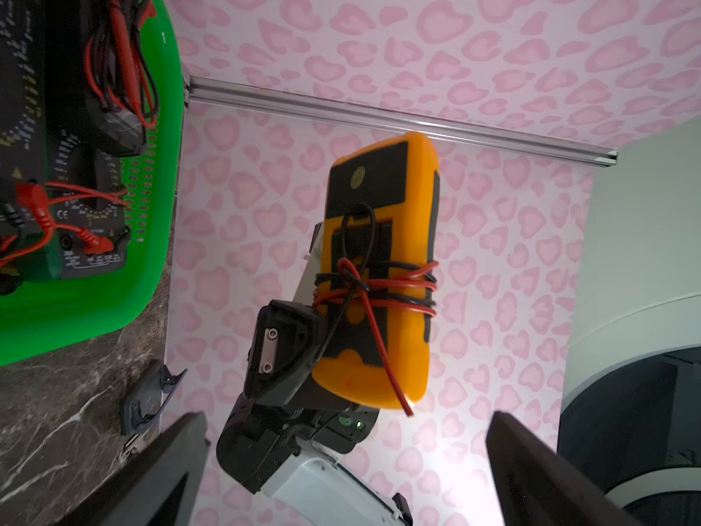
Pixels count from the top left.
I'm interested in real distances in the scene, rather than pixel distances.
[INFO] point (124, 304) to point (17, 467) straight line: 17.8 centimetres
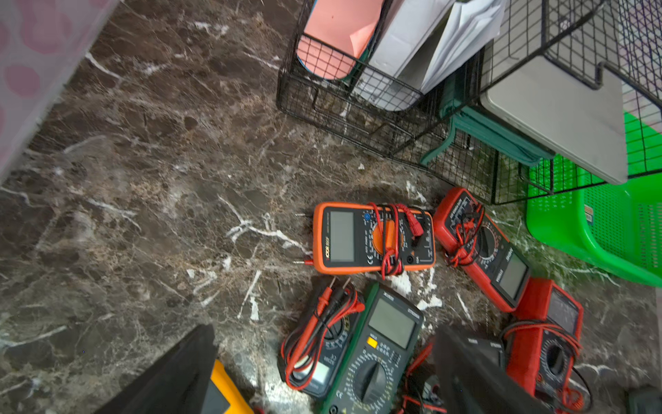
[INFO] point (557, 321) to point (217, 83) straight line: 59.1 centimetres
